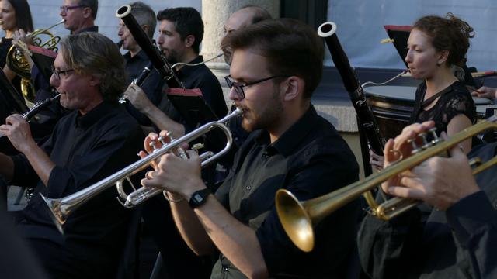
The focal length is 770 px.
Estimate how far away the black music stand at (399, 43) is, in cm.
419.5
